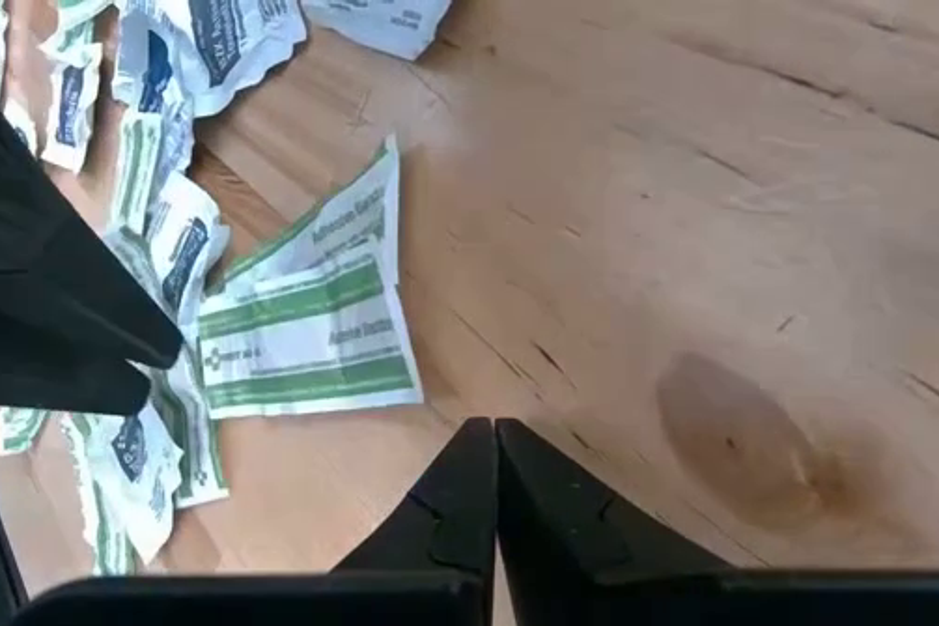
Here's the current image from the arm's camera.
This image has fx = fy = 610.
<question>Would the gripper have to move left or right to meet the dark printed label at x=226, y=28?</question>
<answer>left</answer>
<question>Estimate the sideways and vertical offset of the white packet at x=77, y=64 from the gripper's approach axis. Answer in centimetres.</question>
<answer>16 cm left, 7 cm up</answer>
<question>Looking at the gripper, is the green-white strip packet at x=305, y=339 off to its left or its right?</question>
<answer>left</answer>
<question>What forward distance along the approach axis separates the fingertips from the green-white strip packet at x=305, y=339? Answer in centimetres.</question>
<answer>4 cm</answer>
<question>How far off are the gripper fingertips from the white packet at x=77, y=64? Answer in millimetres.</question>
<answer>236 mm</answer>
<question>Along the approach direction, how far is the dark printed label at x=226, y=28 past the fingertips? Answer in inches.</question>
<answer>4 in</answer>
